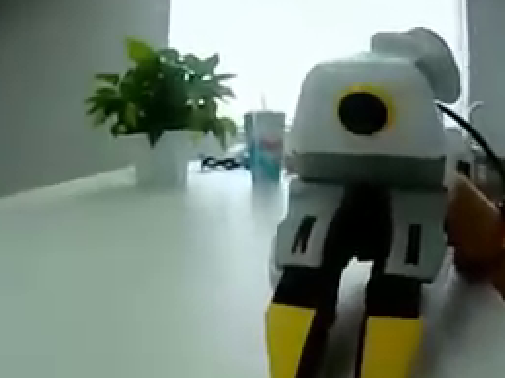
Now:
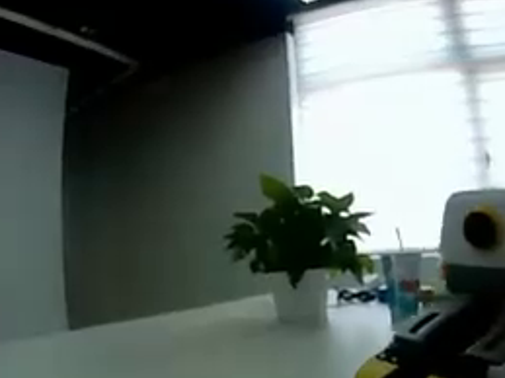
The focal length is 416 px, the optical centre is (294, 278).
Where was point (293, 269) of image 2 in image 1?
[152, 131]
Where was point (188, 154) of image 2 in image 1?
[62, 31]
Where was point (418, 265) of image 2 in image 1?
[281, 128]
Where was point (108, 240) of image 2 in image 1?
out of view
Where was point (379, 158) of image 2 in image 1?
[259, 34]
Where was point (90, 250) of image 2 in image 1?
out of view
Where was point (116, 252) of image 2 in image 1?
out of view
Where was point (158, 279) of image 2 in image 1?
[29, 162]
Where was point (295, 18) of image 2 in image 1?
out of view
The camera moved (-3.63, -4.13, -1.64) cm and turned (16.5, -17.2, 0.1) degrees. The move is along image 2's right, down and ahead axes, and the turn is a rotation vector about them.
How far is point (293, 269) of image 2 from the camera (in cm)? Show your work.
Match in image 1: (152, 131)
Lens distortion: too large to triangulate
Estimated depth ≈ 92.1 cm
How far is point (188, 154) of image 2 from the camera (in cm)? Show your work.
Match in image 1: (62, 31)
Lens distortion: too large to triangulate
Estimated depth ≈ 279.6 cm
